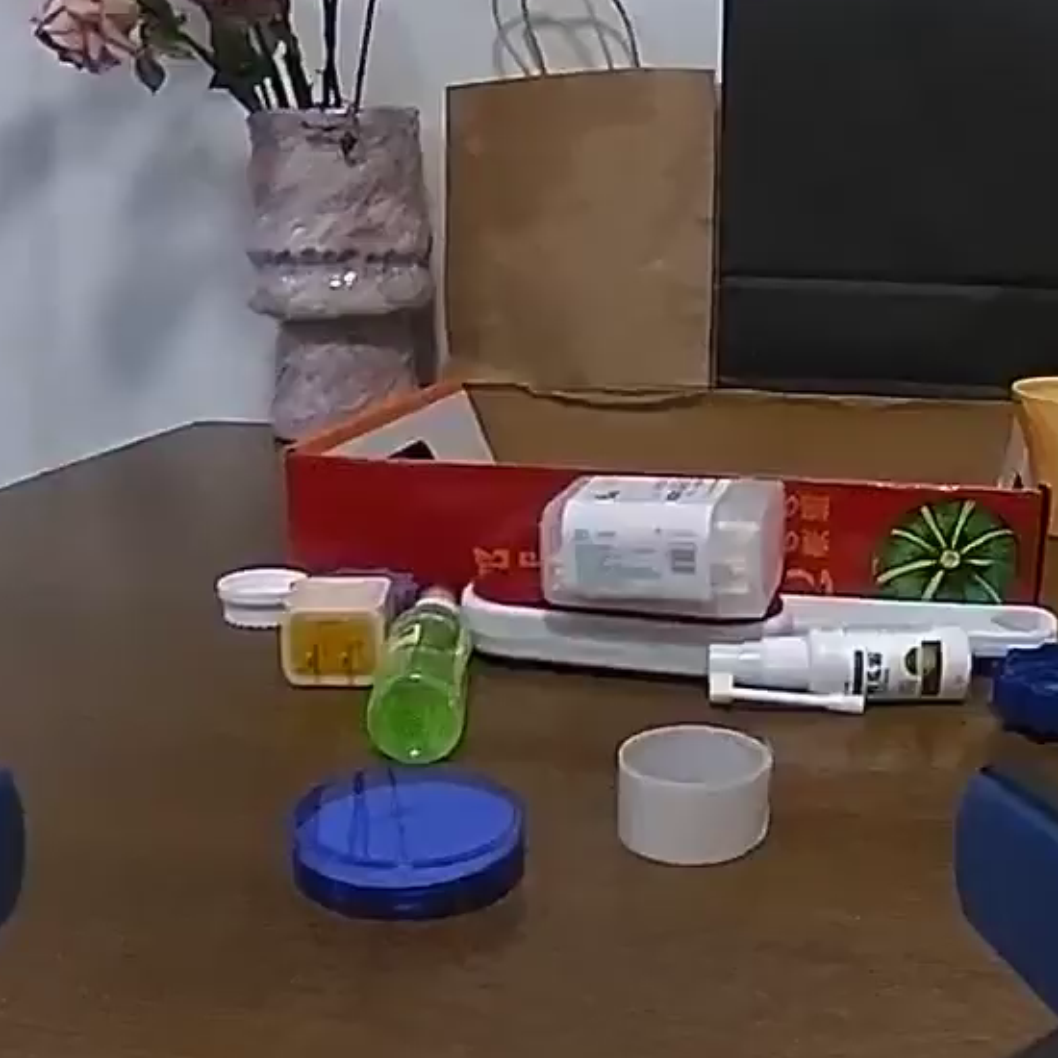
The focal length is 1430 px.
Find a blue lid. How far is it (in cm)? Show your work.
Location: (377, 845)
Endpoints: (291, 841), (524, 841)
Span in pixels = 524 - 291 = 233 px
Real span ~ 6.5 cm
Distance = focal length * real span / span in pixels = 1430 * 6.5 / 233 = 39.9 cm
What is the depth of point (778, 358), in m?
0.892
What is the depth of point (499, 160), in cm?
99.8
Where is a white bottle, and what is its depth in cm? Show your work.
Location: (849, 662)
Endpoints: (708, 671), (972, 667)
Span in pixels = sqrt((972 - 708)**2 + (671 - 667)**2) = 264 px
Real span ~ 9.7 cm
Distance = focal length * real span / span in pixels = 1430 * 9.7 / 264 = 52.5 cm
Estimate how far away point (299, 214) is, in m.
0.970
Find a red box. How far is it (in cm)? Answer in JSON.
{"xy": [443, 481], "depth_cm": 60.2}
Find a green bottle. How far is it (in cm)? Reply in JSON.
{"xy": [420, 689], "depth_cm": 46.3}
